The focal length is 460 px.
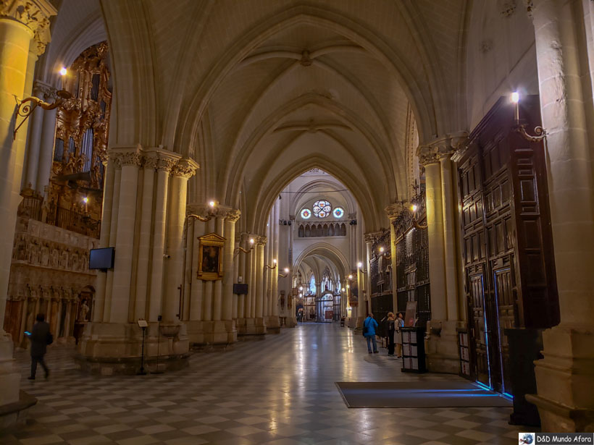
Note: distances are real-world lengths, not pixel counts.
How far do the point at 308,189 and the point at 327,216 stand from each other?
14.2ft

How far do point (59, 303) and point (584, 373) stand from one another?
1748 cm

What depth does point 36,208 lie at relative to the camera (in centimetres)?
1619

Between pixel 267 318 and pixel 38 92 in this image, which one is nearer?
pixel 38 92

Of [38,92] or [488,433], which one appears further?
[38,92]

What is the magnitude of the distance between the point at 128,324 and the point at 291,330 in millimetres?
25190

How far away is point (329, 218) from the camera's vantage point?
47250 mm

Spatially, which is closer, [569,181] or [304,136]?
[569,181]

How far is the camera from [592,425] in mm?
4117

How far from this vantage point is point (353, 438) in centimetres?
482

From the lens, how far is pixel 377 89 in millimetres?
17562

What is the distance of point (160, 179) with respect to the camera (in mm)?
11422

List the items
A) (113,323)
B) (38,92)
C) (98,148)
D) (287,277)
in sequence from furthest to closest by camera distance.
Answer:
(287,277), (98,148), (38,92), (113,323)

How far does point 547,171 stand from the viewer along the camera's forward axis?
16.3 feet

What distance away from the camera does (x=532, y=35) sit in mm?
7758

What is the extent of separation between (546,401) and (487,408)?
1927mm

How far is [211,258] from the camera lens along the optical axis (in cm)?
1606

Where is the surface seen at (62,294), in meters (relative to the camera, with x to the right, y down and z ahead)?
(-8.91, 2.75, 17.41)

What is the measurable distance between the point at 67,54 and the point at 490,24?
14557mm

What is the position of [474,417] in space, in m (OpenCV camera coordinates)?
(2.22, 2.45, 5.73)

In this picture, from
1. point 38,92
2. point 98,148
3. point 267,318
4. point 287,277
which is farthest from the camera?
point 287,277

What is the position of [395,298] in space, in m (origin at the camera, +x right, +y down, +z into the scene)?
(3.99, 3.09, 18.59)

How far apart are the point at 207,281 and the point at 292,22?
30.6 ft
